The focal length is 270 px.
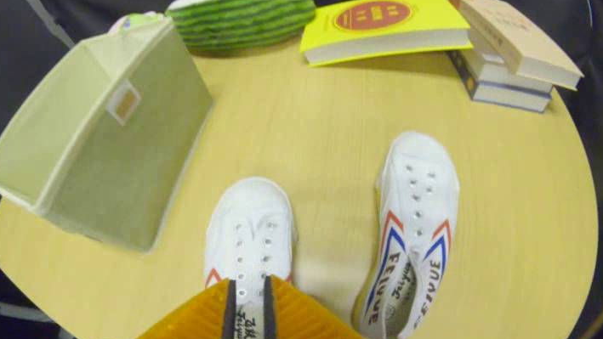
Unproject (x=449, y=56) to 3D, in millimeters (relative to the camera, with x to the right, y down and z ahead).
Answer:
(291, -235, 413)

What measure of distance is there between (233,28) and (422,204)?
16.35 inches

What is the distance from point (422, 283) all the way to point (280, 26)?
18.26 inches

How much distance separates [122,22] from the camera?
16.06 inches

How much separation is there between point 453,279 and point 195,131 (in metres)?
0.39

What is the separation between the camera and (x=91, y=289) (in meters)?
0.25

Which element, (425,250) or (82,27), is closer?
(425,250)

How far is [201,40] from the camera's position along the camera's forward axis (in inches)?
17.05

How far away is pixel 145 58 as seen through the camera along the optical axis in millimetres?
225

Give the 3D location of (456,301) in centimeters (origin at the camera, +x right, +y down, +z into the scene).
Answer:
(16.6, 14.7, 20.9)

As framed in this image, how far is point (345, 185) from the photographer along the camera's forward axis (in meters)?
0.30

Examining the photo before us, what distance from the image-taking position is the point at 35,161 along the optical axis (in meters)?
0.24

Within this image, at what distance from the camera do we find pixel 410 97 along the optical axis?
14.58 inches

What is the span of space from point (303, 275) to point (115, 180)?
8.35 inches

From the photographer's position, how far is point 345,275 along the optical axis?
24.7cm

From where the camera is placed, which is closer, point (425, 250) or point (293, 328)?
point (293, 328)

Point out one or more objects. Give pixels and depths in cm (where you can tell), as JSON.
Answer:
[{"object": "pale wooden round table", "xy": [510, 234]}, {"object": "red round emblem", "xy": [381, 19], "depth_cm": 36.1}]
